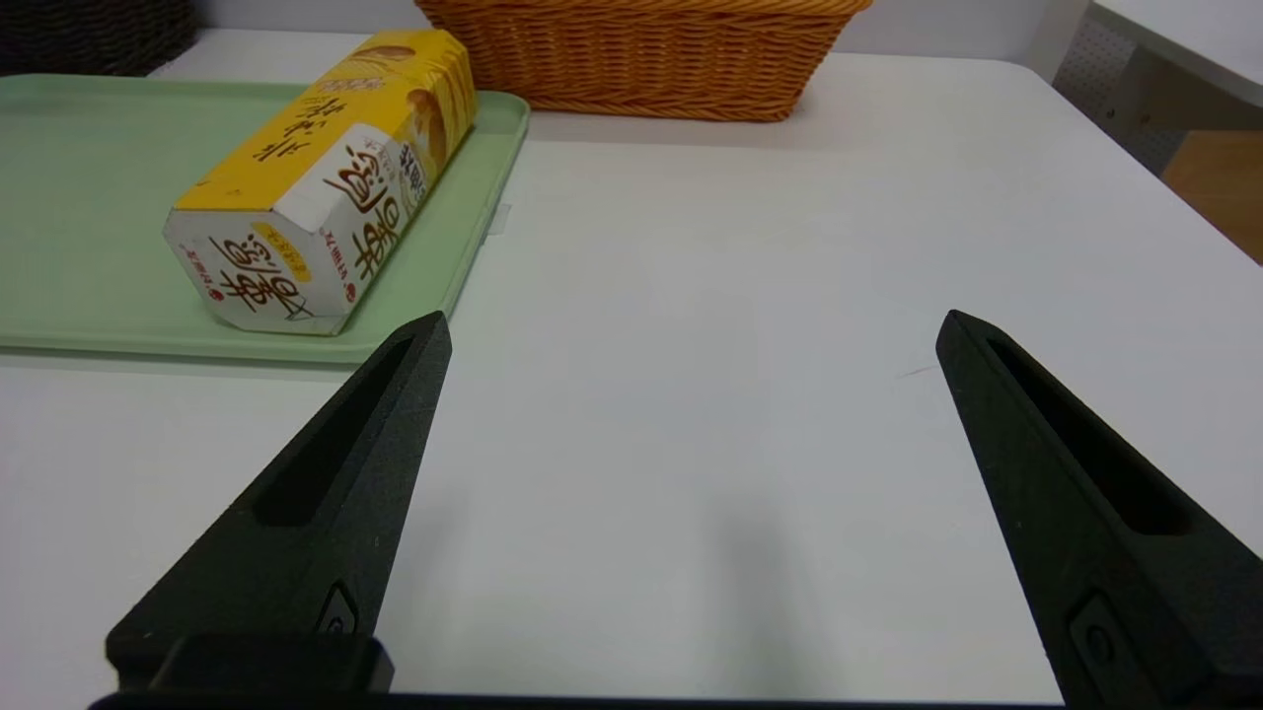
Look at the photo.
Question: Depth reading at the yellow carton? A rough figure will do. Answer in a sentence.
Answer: The distance from the camera to the yellow carton is 25 cm.

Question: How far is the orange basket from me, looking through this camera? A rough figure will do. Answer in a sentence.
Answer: The photo places the orange basket at a depth of 41 cm.

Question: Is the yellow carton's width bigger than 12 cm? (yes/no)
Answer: No

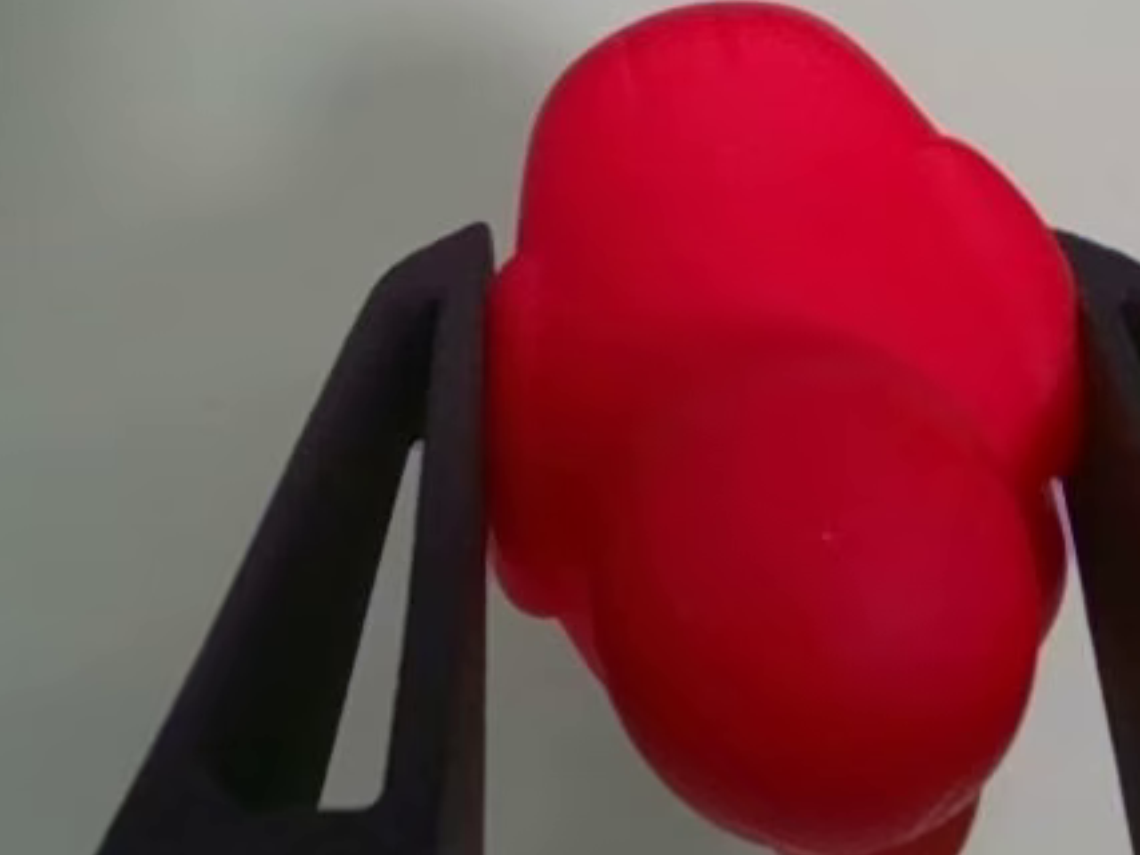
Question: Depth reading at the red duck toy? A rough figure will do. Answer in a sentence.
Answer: The distance from the camera to the red duck toy is 11 cm.

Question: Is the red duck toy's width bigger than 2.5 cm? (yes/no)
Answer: Yes

